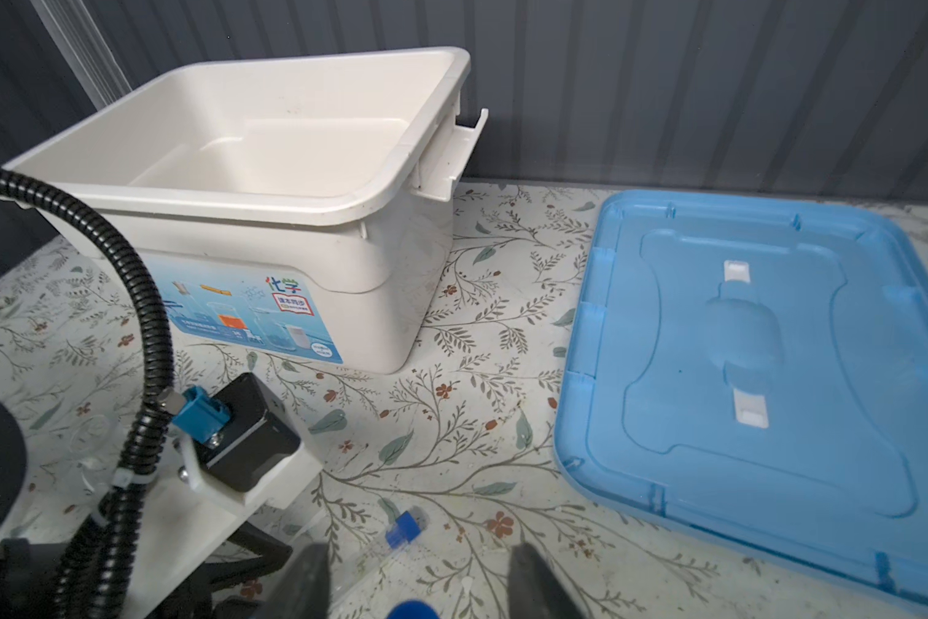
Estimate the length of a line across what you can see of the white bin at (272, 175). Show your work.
Actual size ~ 26.0 cm
Opposite edges: (207, 337), (261, 60)
Apparent size = sqrt((261 - 207)**2 + (337 - 60)**2) = 282 px
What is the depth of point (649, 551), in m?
0.244
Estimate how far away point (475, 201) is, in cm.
50.9
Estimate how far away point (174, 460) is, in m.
0.160
